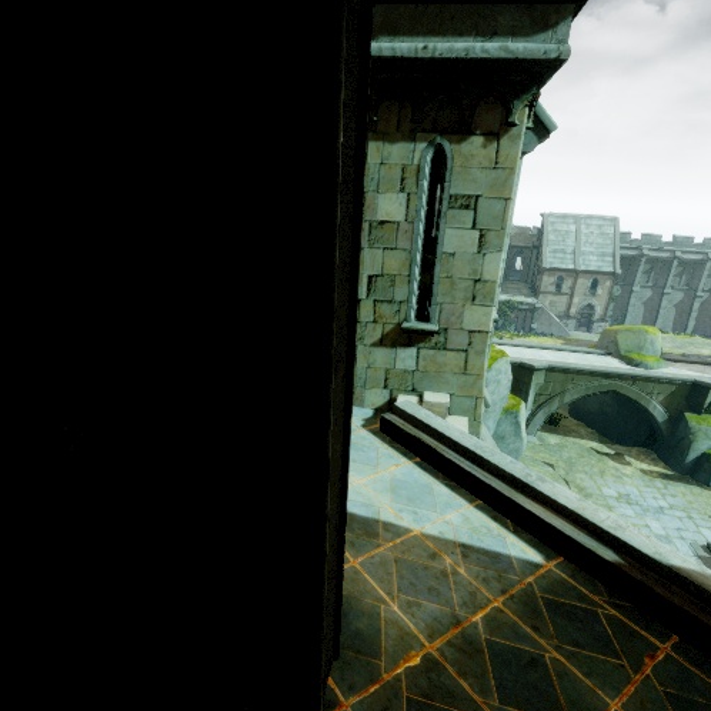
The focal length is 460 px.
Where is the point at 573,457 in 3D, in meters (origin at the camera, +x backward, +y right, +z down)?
(-26.19, 12.73, 5.99)

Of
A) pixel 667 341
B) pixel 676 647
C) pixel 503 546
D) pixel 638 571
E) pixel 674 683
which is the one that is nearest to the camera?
pixel 674 683

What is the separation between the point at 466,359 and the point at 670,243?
2658 inches

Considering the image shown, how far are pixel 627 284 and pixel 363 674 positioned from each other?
66.4 metres

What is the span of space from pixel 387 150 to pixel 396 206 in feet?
2.09

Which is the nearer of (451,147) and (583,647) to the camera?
(583,647)

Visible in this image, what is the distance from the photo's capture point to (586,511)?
4.04 m

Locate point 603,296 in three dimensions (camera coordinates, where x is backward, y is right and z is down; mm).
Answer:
(-55045, 29861, -6951)

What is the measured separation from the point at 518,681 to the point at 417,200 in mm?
4920

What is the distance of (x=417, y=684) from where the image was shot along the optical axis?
2835mm

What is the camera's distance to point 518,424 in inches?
672

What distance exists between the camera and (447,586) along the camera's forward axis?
11.8ft

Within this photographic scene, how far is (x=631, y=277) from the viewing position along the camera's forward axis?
5819 centimetres

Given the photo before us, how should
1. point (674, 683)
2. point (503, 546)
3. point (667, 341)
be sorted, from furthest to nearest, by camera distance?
point (667, 341) → point (503, 546) → point (674, 683)

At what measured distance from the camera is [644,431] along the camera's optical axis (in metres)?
27.7

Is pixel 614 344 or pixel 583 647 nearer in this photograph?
pixel 583 647

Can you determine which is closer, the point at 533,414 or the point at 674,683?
the point at 674,683

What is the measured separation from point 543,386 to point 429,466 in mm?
24006

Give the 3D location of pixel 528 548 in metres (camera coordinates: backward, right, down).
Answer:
(-4.05, 1.59, 1.77)

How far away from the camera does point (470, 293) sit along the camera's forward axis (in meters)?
5.97

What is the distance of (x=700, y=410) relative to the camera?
25.3m

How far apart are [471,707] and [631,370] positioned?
1090 inches

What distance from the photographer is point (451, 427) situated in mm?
5446
